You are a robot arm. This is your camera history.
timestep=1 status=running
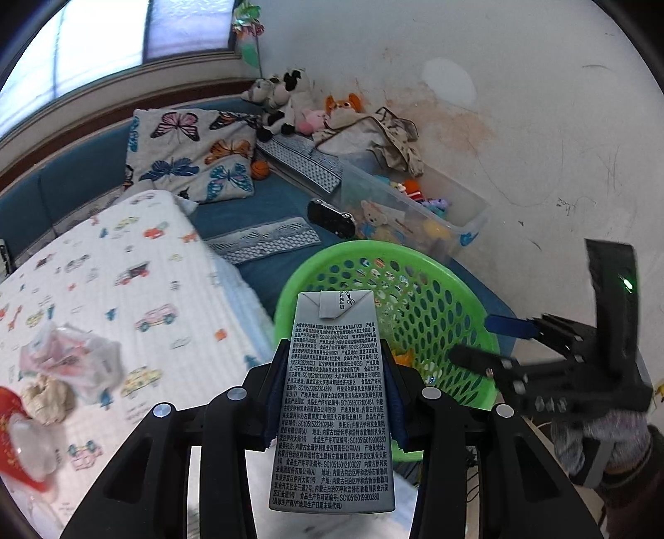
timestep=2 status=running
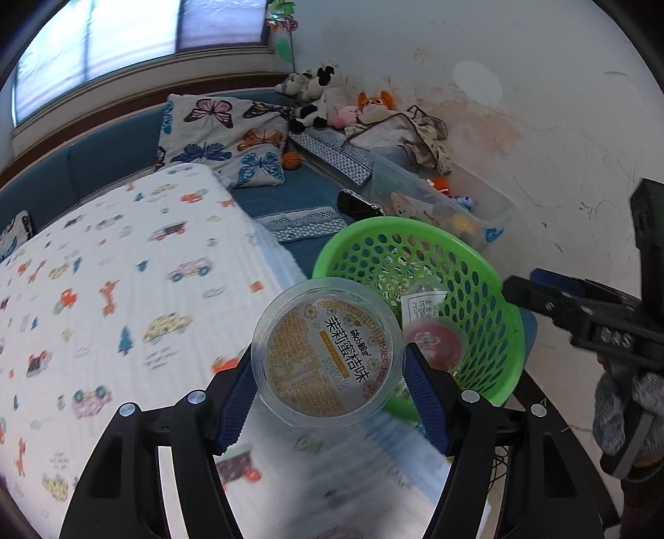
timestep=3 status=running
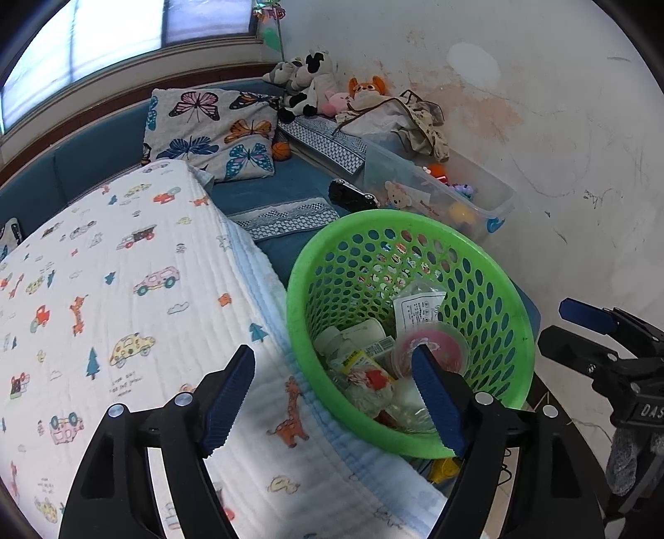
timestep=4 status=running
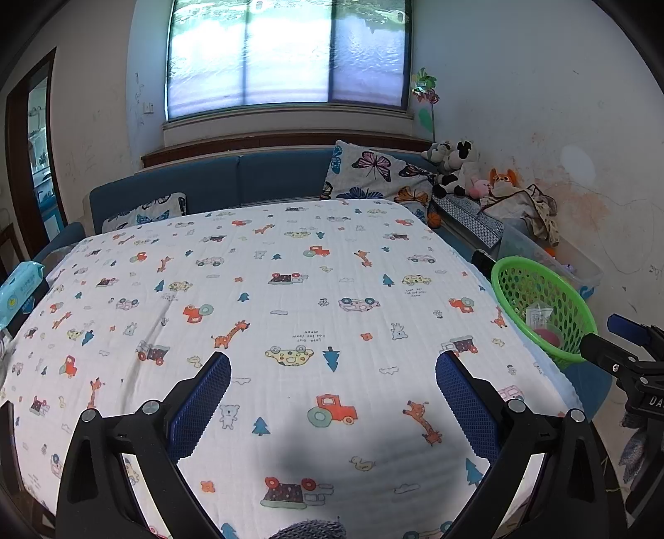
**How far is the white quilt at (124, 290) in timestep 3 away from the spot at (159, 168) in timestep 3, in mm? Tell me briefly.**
~271 millimetres

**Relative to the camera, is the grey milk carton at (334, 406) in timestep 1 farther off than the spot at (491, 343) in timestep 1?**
No

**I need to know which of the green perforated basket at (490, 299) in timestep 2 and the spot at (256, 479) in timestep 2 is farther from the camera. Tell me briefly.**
The green perforated basket at (490, 299) in timestep 2 lies farther out.

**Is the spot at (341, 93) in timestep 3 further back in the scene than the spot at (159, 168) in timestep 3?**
Yes

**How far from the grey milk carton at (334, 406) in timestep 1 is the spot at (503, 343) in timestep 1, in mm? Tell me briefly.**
Just about 791 millimetres.

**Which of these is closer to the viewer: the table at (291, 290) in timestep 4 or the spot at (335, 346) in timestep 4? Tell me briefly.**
It's the spot at (335, 346) in timestep 4.

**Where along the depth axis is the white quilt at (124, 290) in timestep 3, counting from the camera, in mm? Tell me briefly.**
The camera is 191 millimetres from the white quilt at (124, 290) in timestep 3.

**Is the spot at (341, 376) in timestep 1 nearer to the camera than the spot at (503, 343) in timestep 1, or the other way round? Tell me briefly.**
The spot at (341, 376) in timestep 1, by the look of it.

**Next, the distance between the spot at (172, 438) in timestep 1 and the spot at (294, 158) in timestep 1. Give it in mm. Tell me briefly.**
Around 1068 millimetres.

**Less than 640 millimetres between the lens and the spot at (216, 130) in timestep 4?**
No

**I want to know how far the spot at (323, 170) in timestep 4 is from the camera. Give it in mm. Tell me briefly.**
I'd say 1249 millimetres.

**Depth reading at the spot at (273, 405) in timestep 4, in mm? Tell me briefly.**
Estimated at 215 millimetres.

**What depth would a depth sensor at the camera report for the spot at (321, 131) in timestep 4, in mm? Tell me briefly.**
Around 1547 millimetres.

